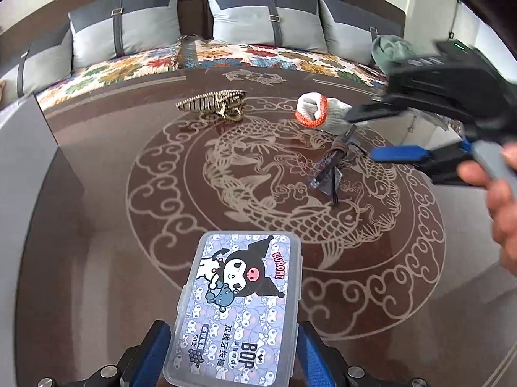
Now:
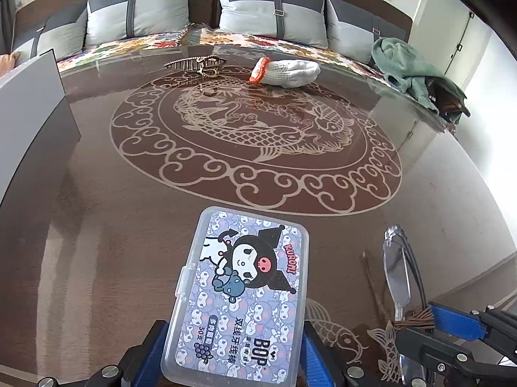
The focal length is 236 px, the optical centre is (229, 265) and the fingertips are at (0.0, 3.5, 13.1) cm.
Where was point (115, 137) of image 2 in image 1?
[138, 230]
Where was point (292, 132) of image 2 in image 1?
[347, 209]
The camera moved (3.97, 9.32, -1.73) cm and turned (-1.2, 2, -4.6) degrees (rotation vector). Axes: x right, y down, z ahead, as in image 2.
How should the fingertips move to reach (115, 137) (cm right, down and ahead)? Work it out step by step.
Match in image 1: (138, 230)
Lens distortion: too large to triangulate
Depth ≈ 19.2 cm
Right of the camera ≈ -11.5 cm
Down from the camera ≈ -13.0 cm
Offset = (right, down, depth) - fingertips = (-11.5, -13.0, 19.2) - (0.0, 3.5, 13.1) = (-11.5, -16.5, 6.1) cm
Is that point where the fingertips would close? no
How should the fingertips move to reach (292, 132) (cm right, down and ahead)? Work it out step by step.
Match in image 1: (347, 209)
Lens distortion: too large to triangulate
Depth ≈ 21.4 cm
Right of the camera ≈ 6.6 cm
Down from the camera ≈ -14.0 cm
Offset = (right, down, depth) - fingertips = (6.6, -14.0, 21.4) - (0.0, 3.5, 13.1) = (6.6, -17.5, 8.3) cm
Is that point where the fingertips would close? no
